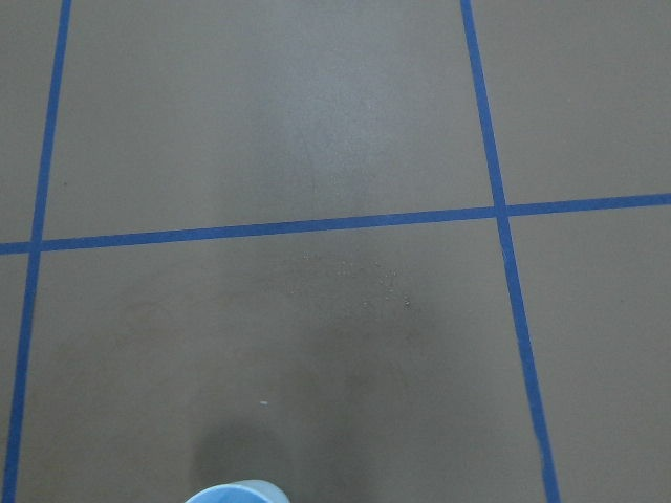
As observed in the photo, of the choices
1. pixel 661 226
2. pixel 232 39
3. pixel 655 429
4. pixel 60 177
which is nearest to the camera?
pixel 655 429

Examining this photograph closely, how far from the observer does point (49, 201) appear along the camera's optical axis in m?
0.43

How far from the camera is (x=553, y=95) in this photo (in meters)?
0.44

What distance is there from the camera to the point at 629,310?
388 mm

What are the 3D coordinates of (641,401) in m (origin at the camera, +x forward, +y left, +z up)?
(0.369, -0.234, -0.117)

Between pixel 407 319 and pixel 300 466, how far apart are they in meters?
0.14

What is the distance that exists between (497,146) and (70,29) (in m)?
0.43

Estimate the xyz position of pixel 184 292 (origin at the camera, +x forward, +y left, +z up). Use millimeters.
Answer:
(404, 127, -36)

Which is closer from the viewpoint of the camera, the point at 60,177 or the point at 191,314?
the point at 191,314

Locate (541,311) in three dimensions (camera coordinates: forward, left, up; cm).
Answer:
(39.0, -16.6, -5.0)

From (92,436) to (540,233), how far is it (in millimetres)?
396

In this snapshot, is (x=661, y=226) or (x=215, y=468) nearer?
(x=215, y=468)

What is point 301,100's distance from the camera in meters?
0.45

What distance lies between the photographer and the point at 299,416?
37.4cm

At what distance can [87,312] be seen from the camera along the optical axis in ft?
1.32

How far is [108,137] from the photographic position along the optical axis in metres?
0.45

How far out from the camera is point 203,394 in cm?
38.1

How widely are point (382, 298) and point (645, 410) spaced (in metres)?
0.22

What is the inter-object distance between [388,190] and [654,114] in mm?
251

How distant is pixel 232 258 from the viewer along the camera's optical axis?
0.41 meters

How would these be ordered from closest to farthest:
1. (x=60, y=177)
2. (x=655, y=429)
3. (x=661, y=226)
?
(x=655, y=429) → (x=661, y=226) → (x=60, y=177)

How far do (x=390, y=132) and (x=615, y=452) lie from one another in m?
0.31
